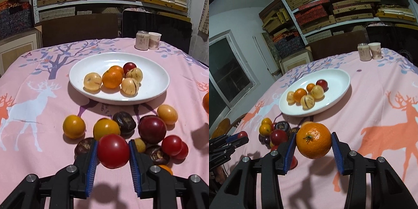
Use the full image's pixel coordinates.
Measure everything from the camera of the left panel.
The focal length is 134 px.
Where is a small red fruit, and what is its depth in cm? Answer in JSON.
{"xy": [113, 151], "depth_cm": 10.6}
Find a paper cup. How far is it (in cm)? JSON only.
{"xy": [155, 40], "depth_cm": 57.1}
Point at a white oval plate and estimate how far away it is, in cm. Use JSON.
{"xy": [149, 70], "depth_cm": 38.3}
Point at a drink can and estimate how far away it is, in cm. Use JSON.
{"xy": [142, 40], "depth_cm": 55.2}
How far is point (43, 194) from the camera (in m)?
0.059
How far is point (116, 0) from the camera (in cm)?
108.5
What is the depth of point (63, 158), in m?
0.184
